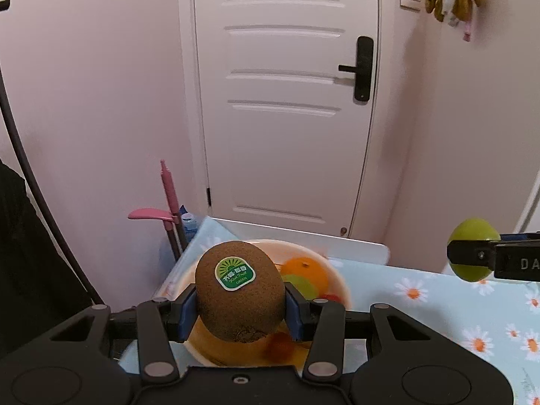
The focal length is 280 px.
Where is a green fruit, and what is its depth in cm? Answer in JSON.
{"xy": [472, 229], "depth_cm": 16.0}
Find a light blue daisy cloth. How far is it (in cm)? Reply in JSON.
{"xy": [444, 302], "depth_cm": 31.1}
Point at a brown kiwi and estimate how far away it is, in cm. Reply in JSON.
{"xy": [243, 315], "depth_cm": 12.2}
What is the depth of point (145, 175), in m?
1.026
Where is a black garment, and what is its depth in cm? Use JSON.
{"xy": [12, 288], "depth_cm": 33.3}
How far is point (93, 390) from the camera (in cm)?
4.8
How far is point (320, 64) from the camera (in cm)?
96.5
